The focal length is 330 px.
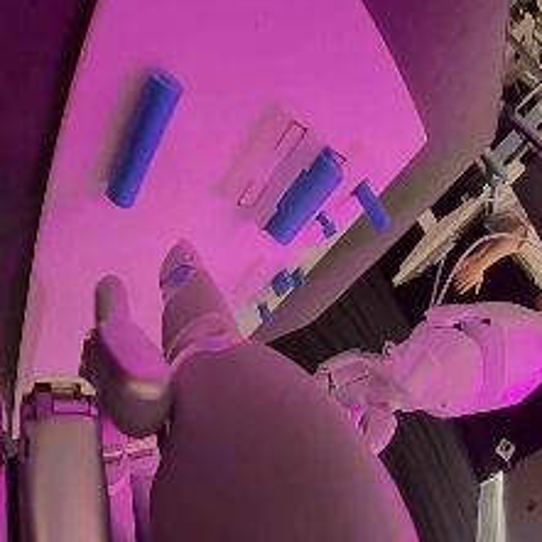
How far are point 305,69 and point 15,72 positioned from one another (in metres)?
0.140

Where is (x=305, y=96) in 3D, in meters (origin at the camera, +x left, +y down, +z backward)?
(-0.023, -0.082, -0.193)

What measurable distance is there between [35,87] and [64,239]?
6.9 centimetres

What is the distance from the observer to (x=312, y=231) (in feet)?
1.168

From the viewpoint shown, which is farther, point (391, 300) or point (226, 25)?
point (391, 300)

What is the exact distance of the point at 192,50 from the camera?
0.125 meters

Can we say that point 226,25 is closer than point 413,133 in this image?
Yes

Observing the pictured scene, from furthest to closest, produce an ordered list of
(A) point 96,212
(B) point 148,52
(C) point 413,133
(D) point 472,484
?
(D) point 472,484, (C) point 413,133, (A) point 96,212, (B) point 148,52

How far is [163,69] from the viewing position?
0.401 feet

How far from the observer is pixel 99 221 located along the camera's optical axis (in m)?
0.153

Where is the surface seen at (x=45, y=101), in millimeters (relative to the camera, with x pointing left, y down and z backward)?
(77, -54, -99)

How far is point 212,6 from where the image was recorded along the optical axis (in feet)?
0.382

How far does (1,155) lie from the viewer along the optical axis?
0.097m

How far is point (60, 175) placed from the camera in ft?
0.389

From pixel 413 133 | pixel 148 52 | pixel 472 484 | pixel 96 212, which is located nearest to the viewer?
pixel 148 52

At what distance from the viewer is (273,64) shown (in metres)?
0.159

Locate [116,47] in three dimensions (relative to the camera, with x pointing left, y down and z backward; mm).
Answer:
(50, -66, -102)

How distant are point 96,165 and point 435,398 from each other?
0.399 metres

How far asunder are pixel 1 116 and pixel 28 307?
99mm

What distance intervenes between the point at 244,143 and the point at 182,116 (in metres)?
0.049

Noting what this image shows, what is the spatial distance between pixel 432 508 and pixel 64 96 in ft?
7.903

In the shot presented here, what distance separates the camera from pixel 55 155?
11.2 centimetres

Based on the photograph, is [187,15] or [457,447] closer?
[187,15]
